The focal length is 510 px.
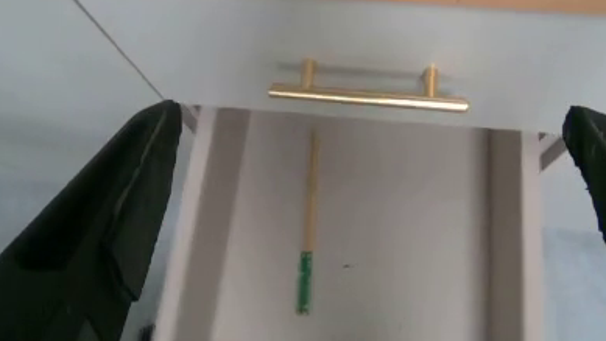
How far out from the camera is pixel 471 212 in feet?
2.090

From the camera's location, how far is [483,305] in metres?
0.603

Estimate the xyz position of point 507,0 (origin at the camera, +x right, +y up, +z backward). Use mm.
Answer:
(118, 98, -280)

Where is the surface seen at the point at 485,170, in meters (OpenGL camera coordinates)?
(0.236, 0.000, -0.647)

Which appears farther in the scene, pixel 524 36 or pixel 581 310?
pixel 581 310

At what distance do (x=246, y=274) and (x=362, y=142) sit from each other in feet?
0.731

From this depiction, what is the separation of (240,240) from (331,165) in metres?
0.148

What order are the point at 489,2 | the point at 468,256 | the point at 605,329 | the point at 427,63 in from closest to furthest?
the point at 489,2 → the point at 427,63 → the point at 468,256 → the point at 605,329

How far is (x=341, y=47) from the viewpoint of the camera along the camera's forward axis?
0.375 m

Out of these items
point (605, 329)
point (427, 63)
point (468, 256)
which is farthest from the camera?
point (605, 329)

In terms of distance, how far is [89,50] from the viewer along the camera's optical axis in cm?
41.8

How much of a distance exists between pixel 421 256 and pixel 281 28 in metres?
0.375

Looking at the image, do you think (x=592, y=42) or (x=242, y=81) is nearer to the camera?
(x=592, y=42)

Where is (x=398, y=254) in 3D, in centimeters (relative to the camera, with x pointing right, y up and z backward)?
(11.7, -10.3, -62.9)

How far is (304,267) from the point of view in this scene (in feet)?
2.075

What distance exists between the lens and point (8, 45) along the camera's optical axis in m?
0.427

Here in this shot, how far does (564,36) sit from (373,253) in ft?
1.208

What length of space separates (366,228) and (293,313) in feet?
0.442

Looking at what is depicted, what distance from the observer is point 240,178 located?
66.3 centimetres

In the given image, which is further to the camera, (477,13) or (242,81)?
(242,81)

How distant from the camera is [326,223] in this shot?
64.7 centimetres

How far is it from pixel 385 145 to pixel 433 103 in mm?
287

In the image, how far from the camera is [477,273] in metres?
0.614
